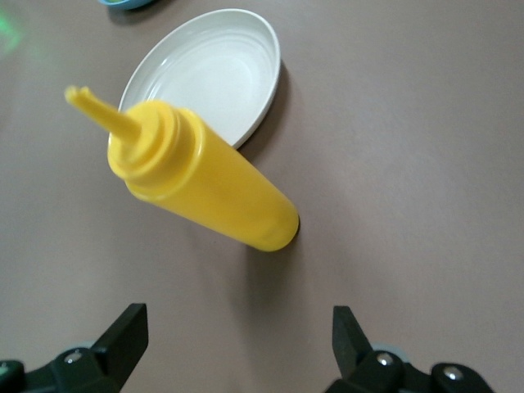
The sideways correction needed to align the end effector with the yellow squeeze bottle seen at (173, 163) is 2.7 cm to the left.
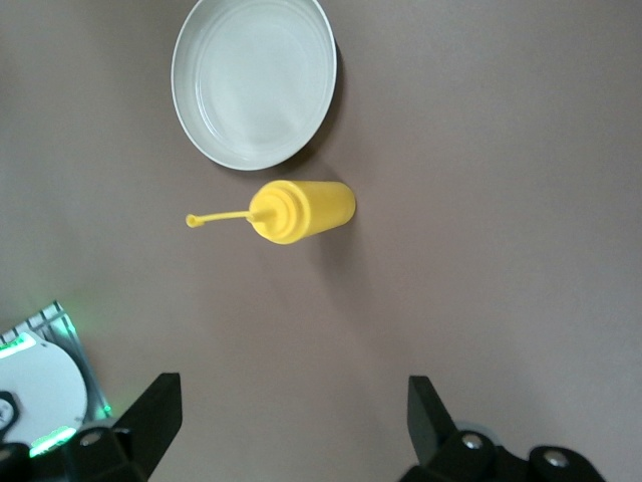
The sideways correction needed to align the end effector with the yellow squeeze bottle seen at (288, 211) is 1.3 cm to the left.
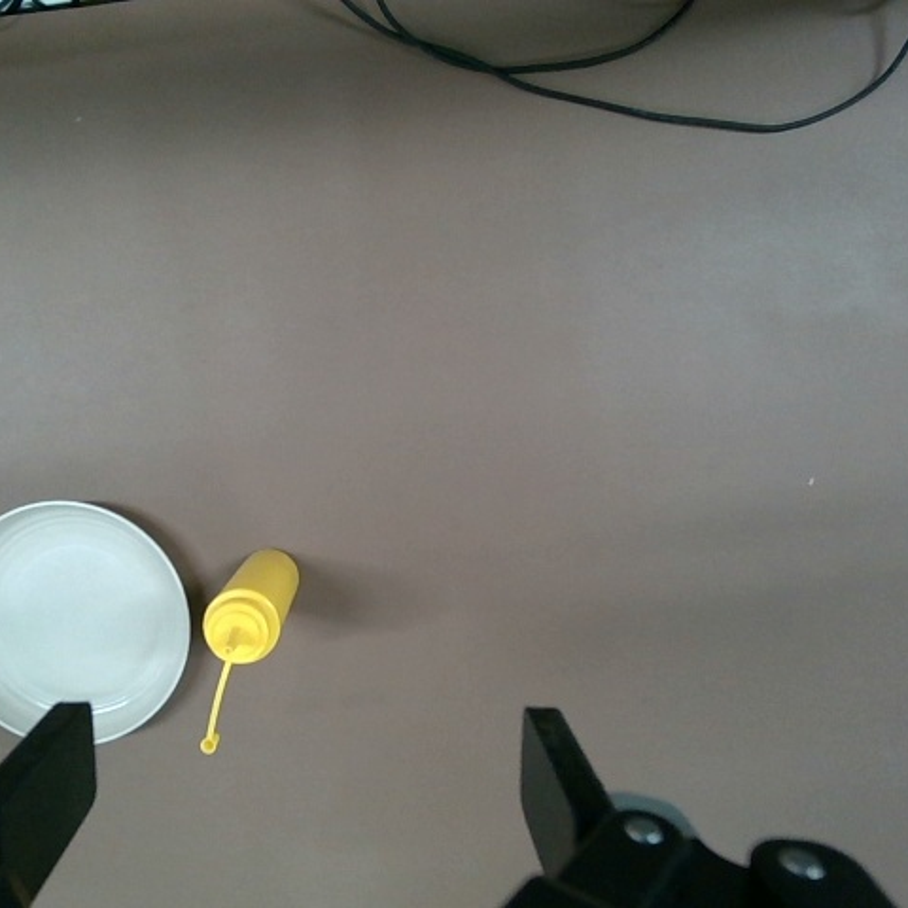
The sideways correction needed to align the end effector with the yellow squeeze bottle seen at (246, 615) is 5.6 cm to the left.
